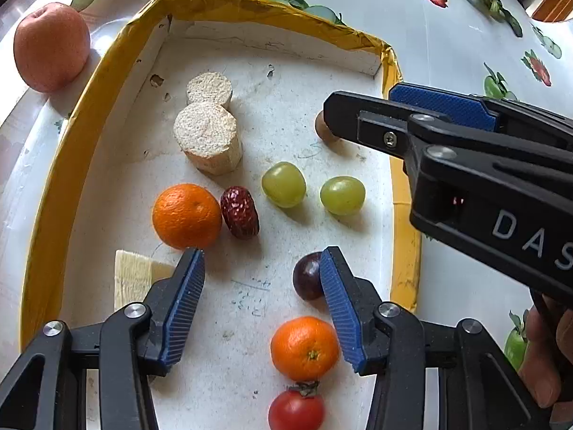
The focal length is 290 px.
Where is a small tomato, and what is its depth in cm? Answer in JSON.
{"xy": [296, 414], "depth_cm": 10.7}
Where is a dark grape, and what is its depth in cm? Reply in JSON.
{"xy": [307, 275], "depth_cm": 14.2}
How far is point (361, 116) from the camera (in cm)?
10.2
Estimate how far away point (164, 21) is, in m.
0.190
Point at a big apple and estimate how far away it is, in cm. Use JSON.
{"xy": [50, 45], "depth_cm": 15.6}
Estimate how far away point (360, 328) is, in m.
0.070
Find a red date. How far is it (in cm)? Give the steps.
Position in the image: (238, 211)
Opposite edges: (230, 186), (247, 239)
Span in the image = sqrt((247 - 230)^2 + (239 - 186)^2) = 56 px
Actual span: about 3.1 cm
Depth = focal length * actual span / span in the image = 290 * 3.1 / 56 = 16.1 cm
